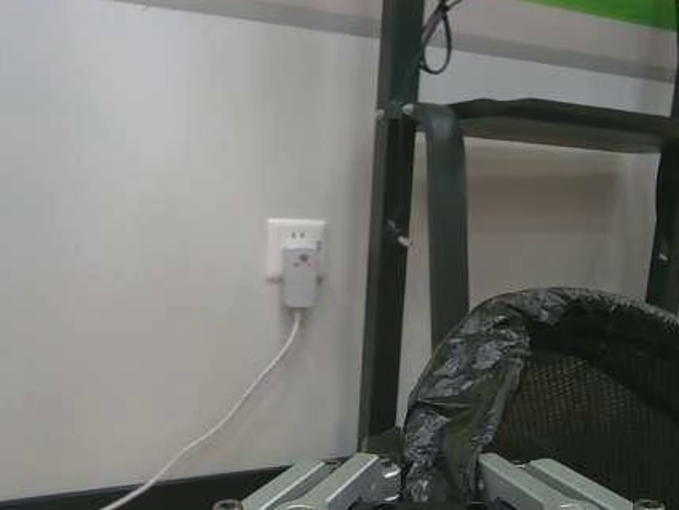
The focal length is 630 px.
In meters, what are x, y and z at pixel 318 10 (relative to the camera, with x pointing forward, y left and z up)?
(0.877, 0.027, 0.329)

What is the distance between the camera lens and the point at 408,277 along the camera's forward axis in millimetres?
972

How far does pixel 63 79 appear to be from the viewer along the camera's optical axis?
2.591 ft

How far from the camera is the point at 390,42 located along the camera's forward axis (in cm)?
77.7

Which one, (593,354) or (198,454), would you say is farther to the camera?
(198,454)

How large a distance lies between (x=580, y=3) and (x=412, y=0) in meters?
0.396

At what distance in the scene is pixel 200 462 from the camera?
0.907 m

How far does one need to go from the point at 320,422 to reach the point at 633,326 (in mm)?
758

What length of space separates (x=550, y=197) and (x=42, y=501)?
0.885m

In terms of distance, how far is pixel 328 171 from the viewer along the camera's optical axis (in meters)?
0.911

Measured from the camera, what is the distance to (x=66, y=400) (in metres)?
0.838

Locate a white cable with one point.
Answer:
[109, 509]

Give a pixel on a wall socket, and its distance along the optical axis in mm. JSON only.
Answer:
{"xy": [277, 239], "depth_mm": 895}

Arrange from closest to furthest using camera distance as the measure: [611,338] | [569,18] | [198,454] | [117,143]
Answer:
[611,338]
[117,143]
[198,454]
[569,18]

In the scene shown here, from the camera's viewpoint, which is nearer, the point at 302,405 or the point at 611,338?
the point at 611,338

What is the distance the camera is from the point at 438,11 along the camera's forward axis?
0.749m

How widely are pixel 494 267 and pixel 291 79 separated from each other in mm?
436

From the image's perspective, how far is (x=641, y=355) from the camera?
0.259m

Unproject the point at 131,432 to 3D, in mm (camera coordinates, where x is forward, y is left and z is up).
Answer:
(870, 286, -246)
